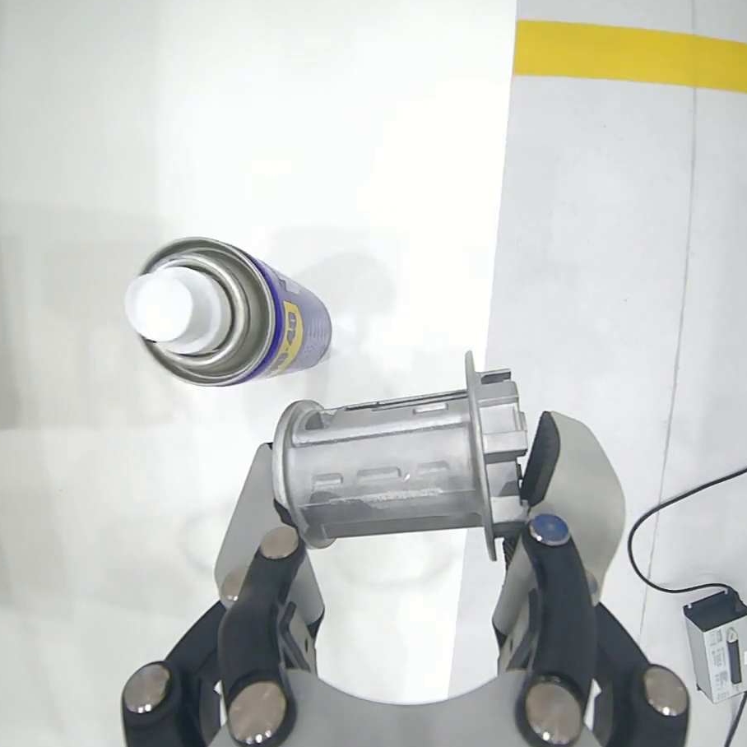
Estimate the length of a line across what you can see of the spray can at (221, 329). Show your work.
Real size ≈ 4.5 cm
Edge pixels: (190, 382), (262, 263)
Size in the image = √((262 − 190)² + (382 − 263)²) = 139 px
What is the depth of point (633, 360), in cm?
77.3
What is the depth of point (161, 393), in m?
0.223
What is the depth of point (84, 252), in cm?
20.3
